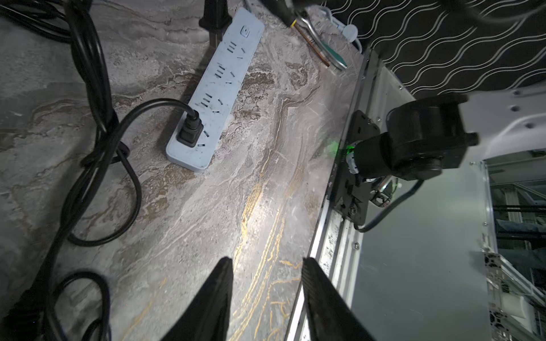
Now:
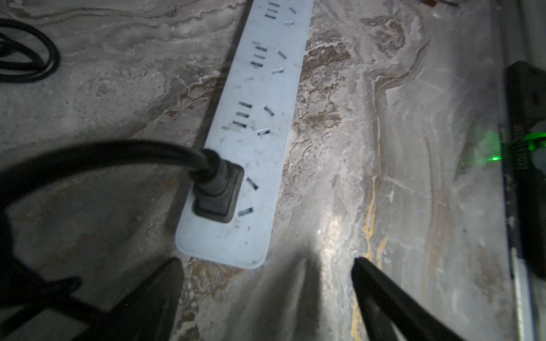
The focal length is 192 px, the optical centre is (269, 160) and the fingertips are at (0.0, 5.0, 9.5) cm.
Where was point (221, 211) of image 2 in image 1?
[191, 141]
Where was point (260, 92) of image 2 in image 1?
[217, 91]
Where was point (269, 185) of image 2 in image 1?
[214, 136]
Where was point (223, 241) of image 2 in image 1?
[189, 155]
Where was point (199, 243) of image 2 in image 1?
[177, 153]
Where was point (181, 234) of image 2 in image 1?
[169, 147]
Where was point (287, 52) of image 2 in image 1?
[235, 73]
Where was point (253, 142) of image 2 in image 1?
[210, 115]
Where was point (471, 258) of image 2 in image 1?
[306, 195]
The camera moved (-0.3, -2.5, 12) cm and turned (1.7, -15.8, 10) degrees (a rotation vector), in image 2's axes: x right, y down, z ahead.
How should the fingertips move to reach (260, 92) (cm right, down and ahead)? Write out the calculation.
Same point in image 1: (217, 91)
Lens distortion: small, but non-square pixels can throw off triangulation
Depth by eye ≈ 12.0 cm
Right of the camera ≈ -0.6 cm
Down from the camera ≈ -4.0 cm
Offset = (right, down, depth) − fingertips = (-0.6, -4.0, 12.0) − (0.0, 5.0, 9.5) = (-0.6, -9.0, 2.5) cm
Is that point where the fingertips would close? no
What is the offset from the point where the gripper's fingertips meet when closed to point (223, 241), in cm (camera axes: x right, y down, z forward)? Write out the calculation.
Same point in image 1: (189, 155)
Lens distortion: small, but non-square pixels can throw off triangulation
Depth by eye ≈ 9.2 cm
Right of the camera ≈ -2.2 cm
Down from the camera ≈ 3.6 cm
Offset = (right, down, depth) − fingertips = (-2.2, 3.6, 9.2) − (0.0, 5.0, 9.5) = (-2.2, -1.4, -0.3) cm
Is that point where the fingertips would close? maybe
